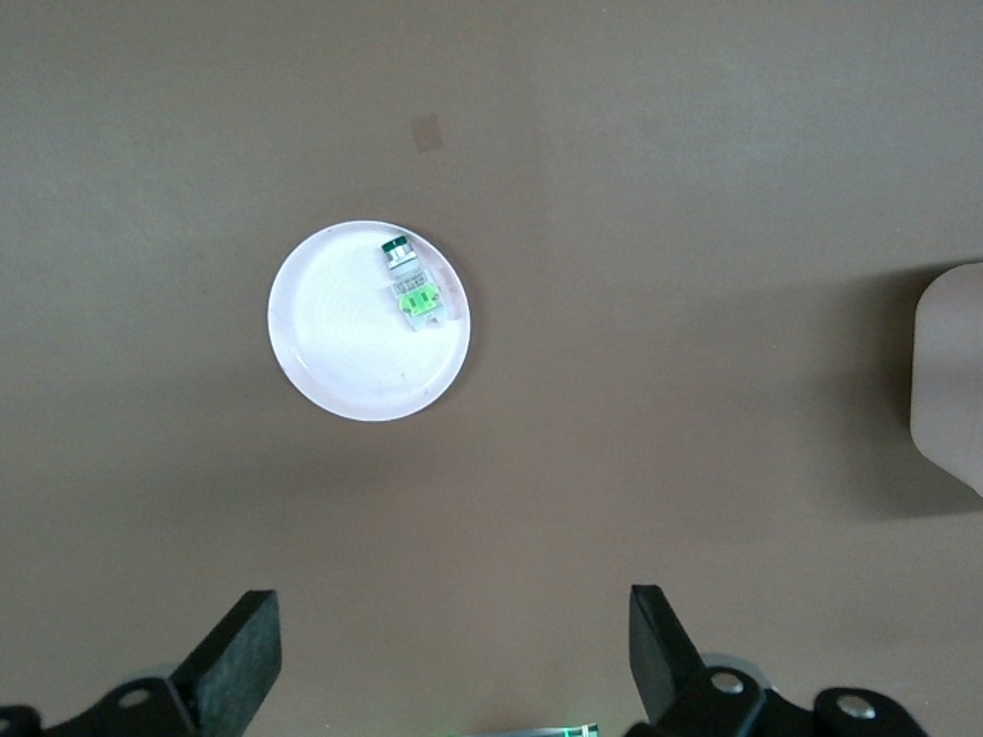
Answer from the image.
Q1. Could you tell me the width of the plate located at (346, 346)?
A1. approx. 18.5 cm

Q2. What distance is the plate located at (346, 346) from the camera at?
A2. approx. 56.3 cm

